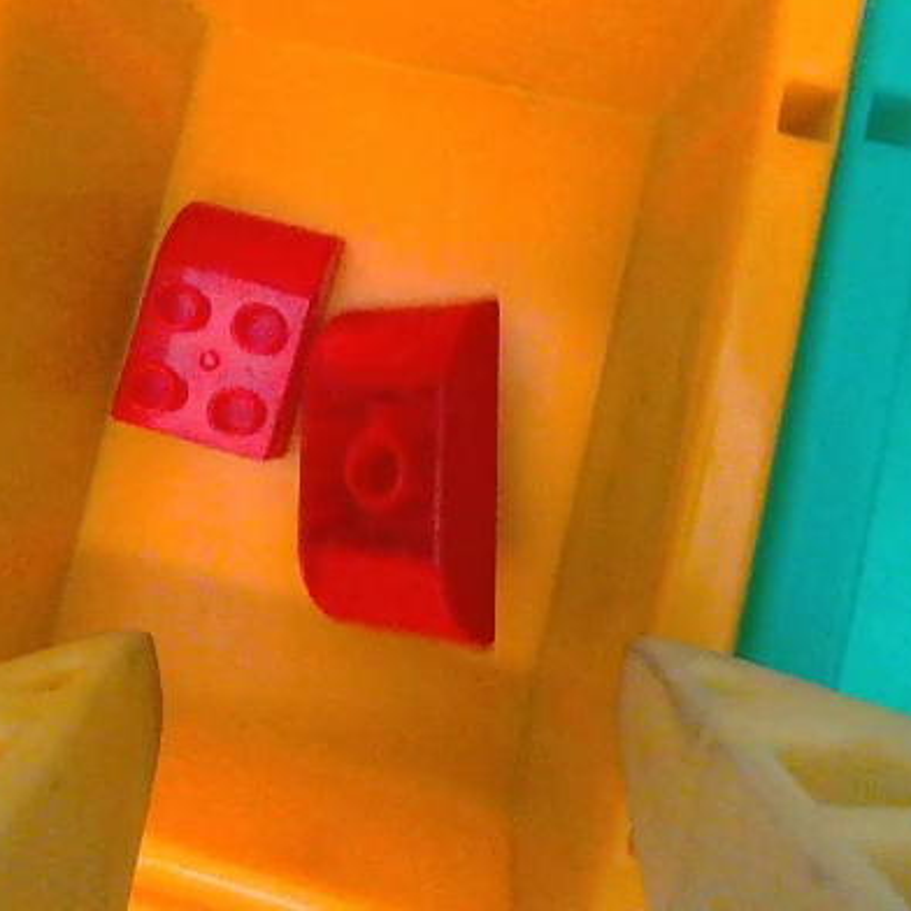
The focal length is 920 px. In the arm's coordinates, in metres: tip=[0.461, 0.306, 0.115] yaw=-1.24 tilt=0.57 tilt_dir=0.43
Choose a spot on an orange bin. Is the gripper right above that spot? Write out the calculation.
Orange bin: pixel (526, 49)
Going straight down, the gripper lands at: (414, 586)
Gap right in the image ≈ 0.022 m
Gap up in the image ≈ 0.097 m
Image right, in the arm's axes = (cos(yaw), sin(yaw)) = (cos(-1.24), sin(-1.24)) = (0.325, -0.946)
Image up, in the arm's axes = (-sin(yaw), cos(yaw)) = (0.946, 0.325)
Move = gap right × image right + gap up × image up = 0.022 × (0.325, -0.946) + 0.097 × (0.946, 0.325) = (0.099, 0.011) m
Target = tip + move = (0.461, 0.306) + (0.099, 0.011) = (0.560, 0.317) m
Length of the move = √(0.099² + 0.011²) = 0.100 m
Lined up (within 0.02 m)? 0.100 ≥ 0.02, so no
